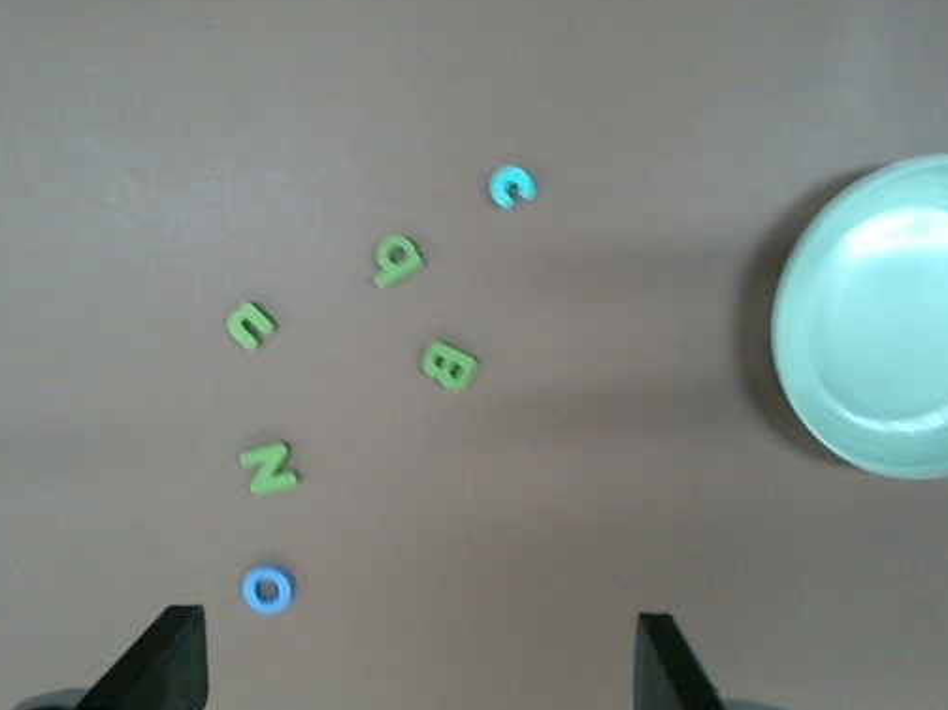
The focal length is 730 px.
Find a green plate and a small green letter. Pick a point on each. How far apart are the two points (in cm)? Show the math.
Green plate: pixel (920, 311), depth ≈ 46.8 cm
Small green letter: pixel (447, 364), depth ≈ 46.7 cm
Difference in the image plane ≈ 30.7 cm
Depth difference = 46.8 − 46.7 = 0.1 cm
Distance = √(difference in the image plane² + depth difference²) = √(30.7² + 0.1²) = 30.7 cm
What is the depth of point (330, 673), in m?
0.51
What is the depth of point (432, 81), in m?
0.44
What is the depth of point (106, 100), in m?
0.44
